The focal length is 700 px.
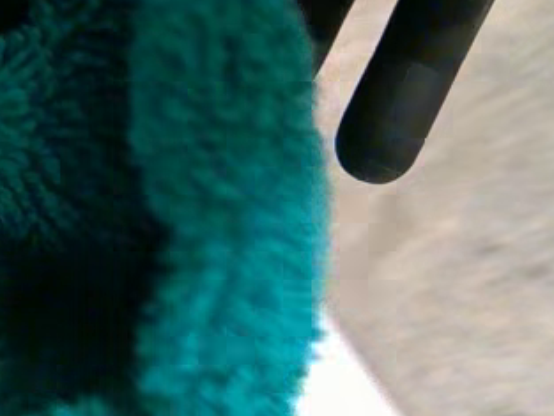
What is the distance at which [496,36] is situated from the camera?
0.645m

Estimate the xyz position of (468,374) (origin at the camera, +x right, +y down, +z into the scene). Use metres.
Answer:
(0.156, 0.137, 0.622)

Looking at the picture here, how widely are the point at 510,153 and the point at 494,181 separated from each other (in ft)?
0.090

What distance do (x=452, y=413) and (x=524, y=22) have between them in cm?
34.1

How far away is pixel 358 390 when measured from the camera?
23.00 inches

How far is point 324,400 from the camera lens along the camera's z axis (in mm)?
487

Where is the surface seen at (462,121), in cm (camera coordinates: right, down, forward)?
(16.2, -7.8, 64.6)

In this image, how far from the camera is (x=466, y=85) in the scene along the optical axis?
64.8 centimetres

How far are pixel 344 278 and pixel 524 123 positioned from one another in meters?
0.206

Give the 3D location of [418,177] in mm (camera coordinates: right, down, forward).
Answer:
(124, -28, 653)

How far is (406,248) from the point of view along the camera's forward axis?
0.649 meters

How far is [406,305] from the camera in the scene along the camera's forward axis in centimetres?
64.4

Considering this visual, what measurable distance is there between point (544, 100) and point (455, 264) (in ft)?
0.519

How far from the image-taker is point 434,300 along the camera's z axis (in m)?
0.637

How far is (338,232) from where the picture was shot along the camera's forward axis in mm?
671

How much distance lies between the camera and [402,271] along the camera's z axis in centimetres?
64.8
